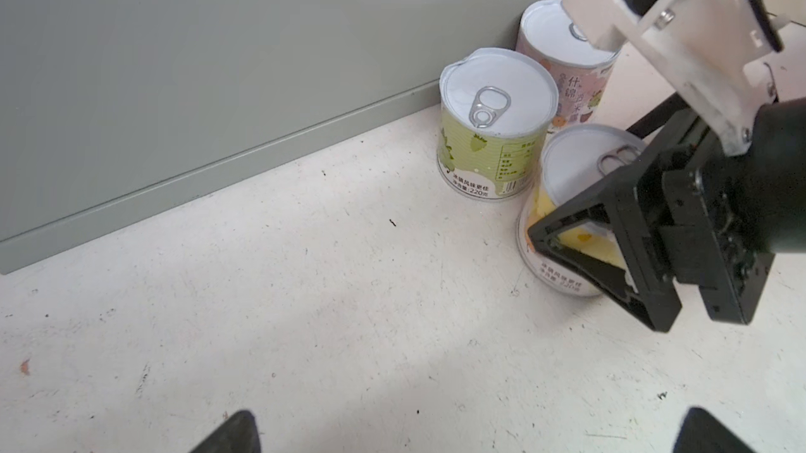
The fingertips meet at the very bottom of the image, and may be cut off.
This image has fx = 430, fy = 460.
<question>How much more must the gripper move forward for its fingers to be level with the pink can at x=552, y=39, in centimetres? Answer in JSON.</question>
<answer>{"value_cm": 25.0}</answer>
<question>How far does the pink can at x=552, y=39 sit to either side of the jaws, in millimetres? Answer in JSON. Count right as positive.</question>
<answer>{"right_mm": 65}</answer>
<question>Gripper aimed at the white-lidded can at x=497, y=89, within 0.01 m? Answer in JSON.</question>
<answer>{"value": false}</answer>
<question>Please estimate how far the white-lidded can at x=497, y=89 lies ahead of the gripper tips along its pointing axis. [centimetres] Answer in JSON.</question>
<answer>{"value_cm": 20.3}</answer>
